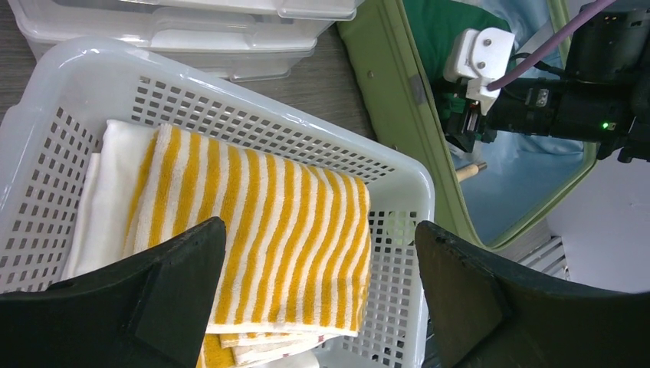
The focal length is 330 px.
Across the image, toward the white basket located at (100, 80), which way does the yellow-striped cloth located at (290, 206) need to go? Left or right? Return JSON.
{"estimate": "left"}

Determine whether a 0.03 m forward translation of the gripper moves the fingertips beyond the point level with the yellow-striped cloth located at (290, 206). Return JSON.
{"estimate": false}

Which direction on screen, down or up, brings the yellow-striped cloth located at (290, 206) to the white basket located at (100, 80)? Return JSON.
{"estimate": "up"}

